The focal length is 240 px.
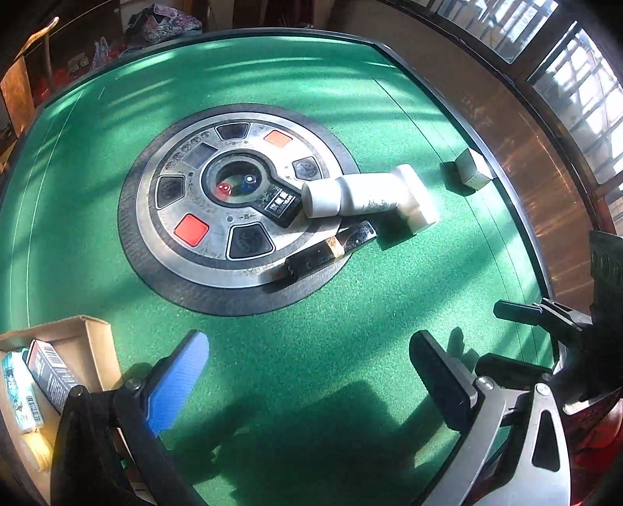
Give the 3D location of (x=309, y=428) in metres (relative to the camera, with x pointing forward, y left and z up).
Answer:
(0.143, 0.000, -0.121)

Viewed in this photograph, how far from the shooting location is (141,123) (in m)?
0.194

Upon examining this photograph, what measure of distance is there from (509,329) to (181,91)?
520 millimetres

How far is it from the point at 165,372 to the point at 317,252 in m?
0.124

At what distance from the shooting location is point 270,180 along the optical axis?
0.199 m

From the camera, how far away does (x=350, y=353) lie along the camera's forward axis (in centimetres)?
16.8

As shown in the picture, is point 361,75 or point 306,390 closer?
point 306,390

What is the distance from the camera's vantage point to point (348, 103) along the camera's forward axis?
0.268 m

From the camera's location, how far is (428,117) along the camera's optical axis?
31.1cm

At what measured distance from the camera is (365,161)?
0.766 ft

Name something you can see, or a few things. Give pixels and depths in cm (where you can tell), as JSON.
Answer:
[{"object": "small white carton", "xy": [472, 169], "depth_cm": 24.3}, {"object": "white bottle", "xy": [351, 194], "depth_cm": 17.4}, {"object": "long black box", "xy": [331, 248], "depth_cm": 17.1}, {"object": "cardboard box", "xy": [94, 334]}, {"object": "white block-shaped container", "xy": [417, 202], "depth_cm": 18.9}]

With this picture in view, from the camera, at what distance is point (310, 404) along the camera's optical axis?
0.491 feet

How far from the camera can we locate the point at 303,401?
0.150 metres

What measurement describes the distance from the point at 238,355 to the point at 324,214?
0.121 m

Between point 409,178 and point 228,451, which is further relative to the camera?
point 409,178

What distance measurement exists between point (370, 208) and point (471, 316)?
156 mm

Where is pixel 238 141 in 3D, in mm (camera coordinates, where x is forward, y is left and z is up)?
(206, 69, 119)

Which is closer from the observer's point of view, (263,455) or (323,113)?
(263,455)
